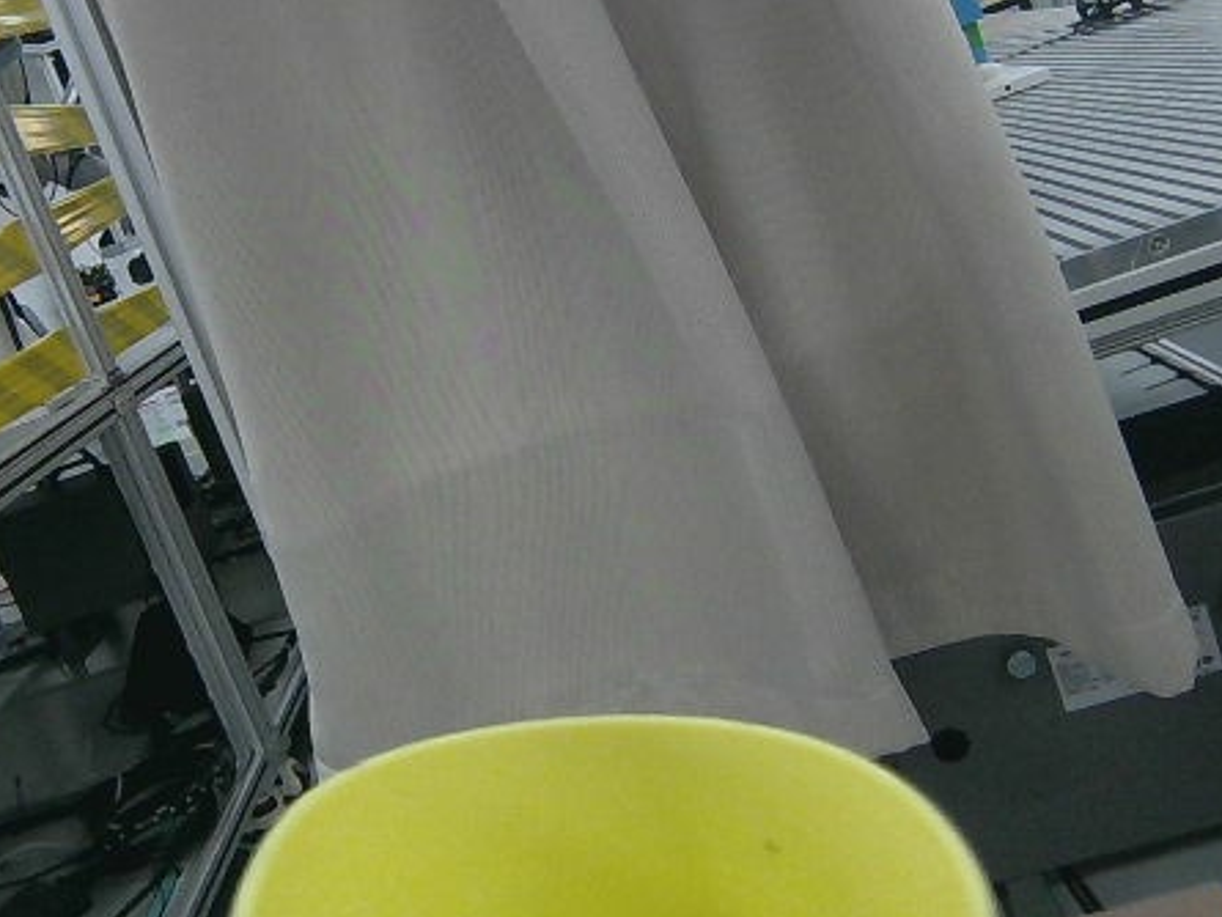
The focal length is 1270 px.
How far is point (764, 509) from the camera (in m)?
0.780
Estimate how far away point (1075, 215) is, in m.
0.893
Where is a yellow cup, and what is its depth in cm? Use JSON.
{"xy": [748, 852], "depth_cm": 15.6}
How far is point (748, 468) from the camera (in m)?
0.781
